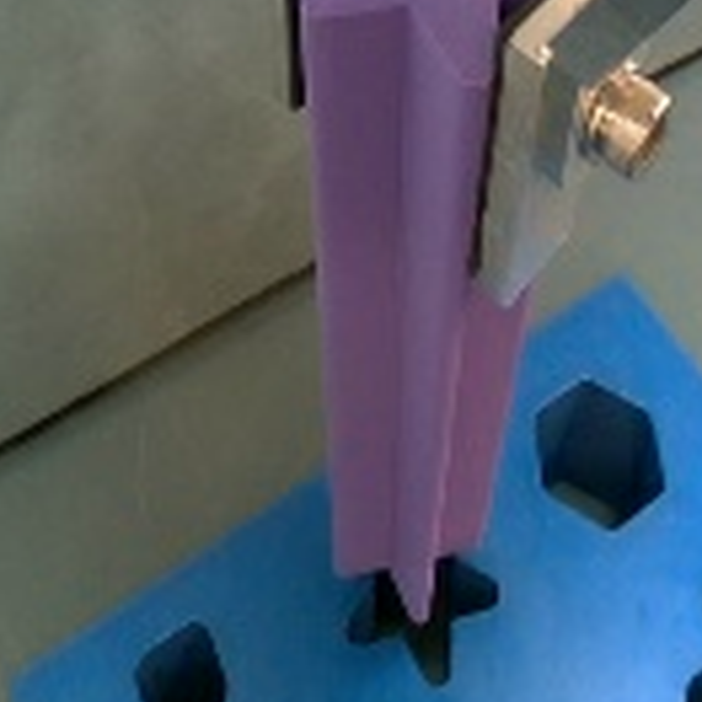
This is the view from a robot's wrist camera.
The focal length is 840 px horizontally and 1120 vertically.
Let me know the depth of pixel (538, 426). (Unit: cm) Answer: The camera is 28.9 centimetres from pixel (538, 426).
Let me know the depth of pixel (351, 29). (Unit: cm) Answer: The camera is 12.4 centimetres from pixel (351, 29).
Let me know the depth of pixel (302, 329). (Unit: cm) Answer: The camera is 36.6 centimetres from pixel (302, 329).
